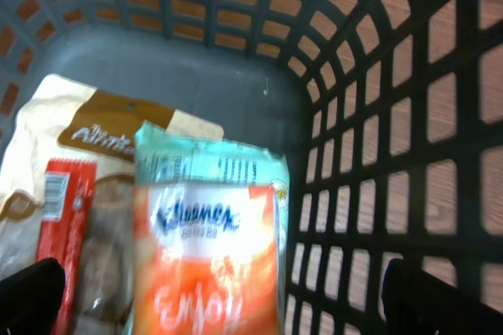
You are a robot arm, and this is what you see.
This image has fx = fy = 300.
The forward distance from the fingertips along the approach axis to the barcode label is 11.4 cm.
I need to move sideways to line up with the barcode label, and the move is 11.4 cm left.
